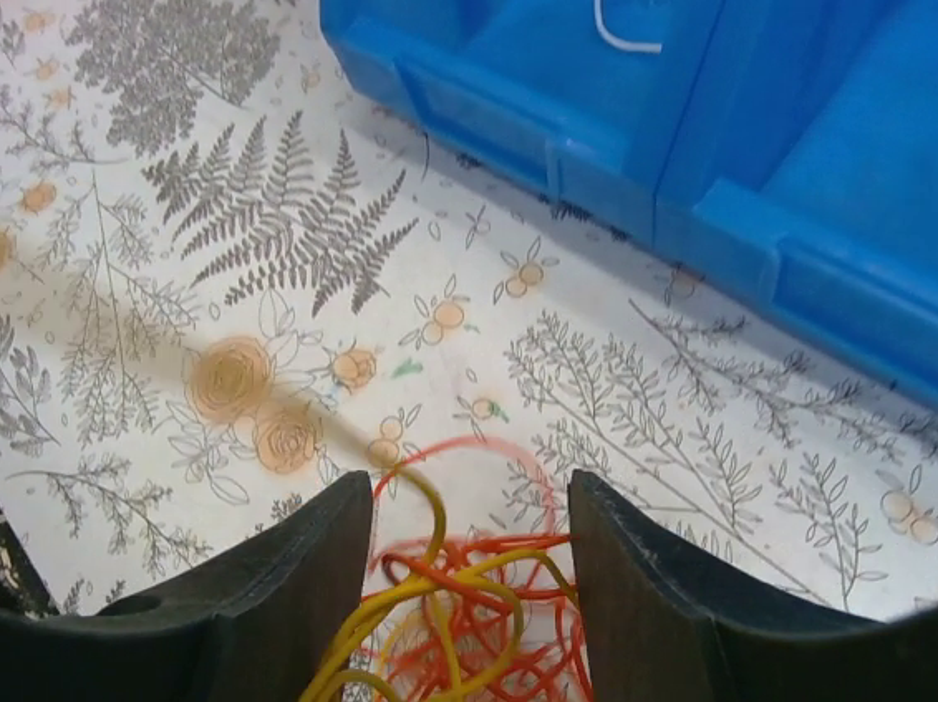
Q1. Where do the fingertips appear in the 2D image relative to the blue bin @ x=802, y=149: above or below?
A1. Below.

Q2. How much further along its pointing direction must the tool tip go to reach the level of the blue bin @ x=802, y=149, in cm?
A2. 15.2 cm.

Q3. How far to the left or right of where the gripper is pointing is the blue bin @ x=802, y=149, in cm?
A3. Right: 12.6 cm.

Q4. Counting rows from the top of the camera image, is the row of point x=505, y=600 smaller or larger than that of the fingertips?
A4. Larger.

